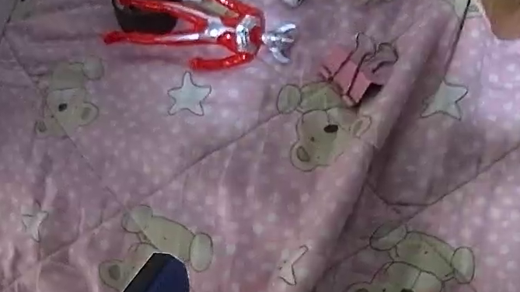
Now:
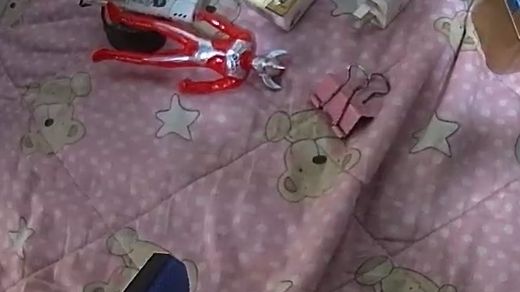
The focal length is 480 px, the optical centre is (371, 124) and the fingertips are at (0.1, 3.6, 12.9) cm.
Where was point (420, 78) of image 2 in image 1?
[428, 45]
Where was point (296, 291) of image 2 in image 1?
[312, 256]
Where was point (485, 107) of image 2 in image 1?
[493, 72]
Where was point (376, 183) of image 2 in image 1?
[388, 149]
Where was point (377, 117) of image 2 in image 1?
[387, 84]
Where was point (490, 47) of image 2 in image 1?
[494, 14]
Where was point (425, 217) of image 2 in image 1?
[438, 180]
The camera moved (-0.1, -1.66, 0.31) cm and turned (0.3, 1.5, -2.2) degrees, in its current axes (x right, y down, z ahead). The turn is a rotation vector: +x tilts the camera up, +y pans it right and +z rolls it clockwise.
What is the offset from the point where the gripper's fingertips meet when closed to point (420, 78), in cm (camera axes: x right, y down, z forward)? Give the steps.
Match in image 1: (428, 45)
Lens distortion: small
Without the rotation = (428, 45) rotated by (-0.3, -1.5, 2.2) degrees = (418, 50)
Parallax in y = 50 − 78 = -28 px
Pixels from centre = 50 − 124 = -74 px
Depth = (focal length × move down − pixels from centre × move ahead) ÷ parallax = (480 × (-1.66) − (-74) × 0.31) ÷ (-28) = (-796.8 − (-22.94)) ÷ (-28) = -773.86 ÷ (-28) = 27.6 cm
Right of the camera = (x − centre x) × depth ÷ focal length = (420 − 371) × 27.6 ÷ 480 = 2.8 cm
Down from the camera = (y − centre y) × depth ÷ focal length = (78 − 124) × 27.6 ÷ 480 = -2.6 cm
Offset = (right, down, depth) − fingertips = (2.8, -2.6, 27.6) − (0.1, 3.6, 12.9) = (2.7, -6.2, 14.7) cm
Would the fingertips close on that exact spot? no
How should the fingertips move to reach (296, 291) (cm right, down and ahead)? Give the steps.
Match in image 1: (312, 256)
Lens distortion: too large to triangulate
Depth by eye ≈ 21.0 cm
Right of the camera ≈ -3.5 cm
Down from the camera ≈ 7.7 cm
Offset = (right, down, depth) − fingertips = (-3.5, 7.7, 21.0) − (0.1, 3.6, 12.9) = (-3.6, 4.1, 8.1) cm
Would the fingertips close on that exact spot? no
